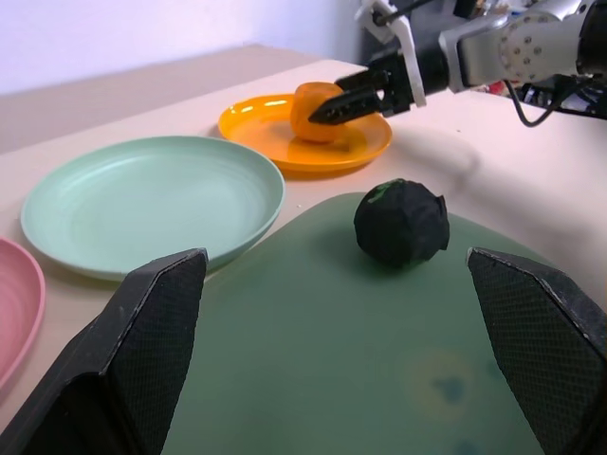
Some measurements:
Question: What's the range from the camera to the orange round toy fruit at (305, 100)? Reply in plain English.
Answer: Roughly 0.391 m.

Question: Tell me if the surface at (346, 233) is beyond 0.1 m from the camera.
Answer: yes

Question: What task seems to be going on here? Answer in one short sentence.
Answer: Objects seem to be getting sorted onto plates by colour.

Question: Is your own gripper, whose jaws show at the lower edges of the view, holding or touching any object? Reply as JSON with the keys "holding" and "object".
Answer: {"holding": false, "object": null}

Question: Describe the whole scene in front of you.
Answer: A pale table holds a pink plate, a light green plate and an orange plate, along with a dark green surface in the foreground. A dark, roundish object sits between your open jaws, over the dark green surface. In the background, another robot arm reaches in from the right towards an orange object on the orange plate.

